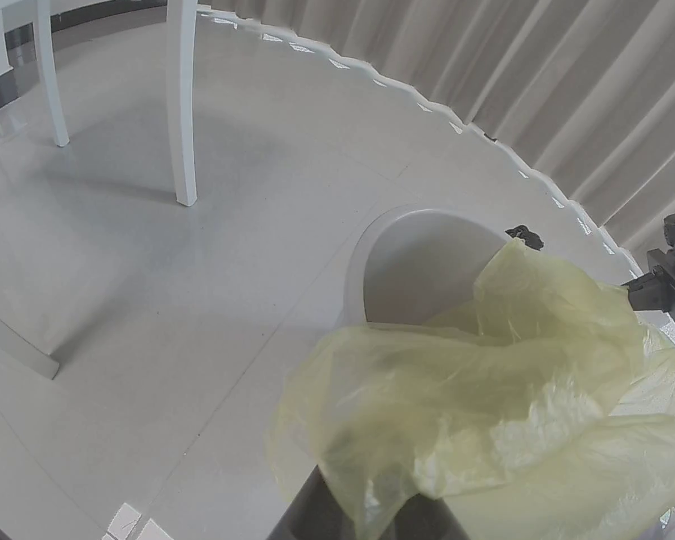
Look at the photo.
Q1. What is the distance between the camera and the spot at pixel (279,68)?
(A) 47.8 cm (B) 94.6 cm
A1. B

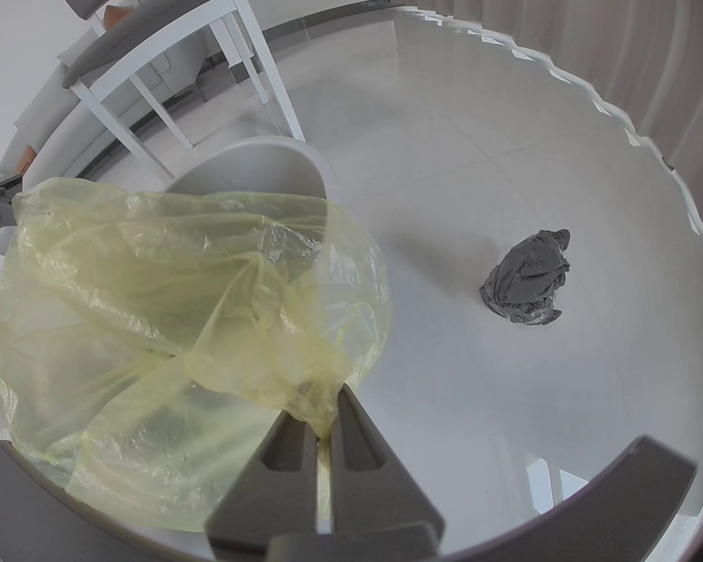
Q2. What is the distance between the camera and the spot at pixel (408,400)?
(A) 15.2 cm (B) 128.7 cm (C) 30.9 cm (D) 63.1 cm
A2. C

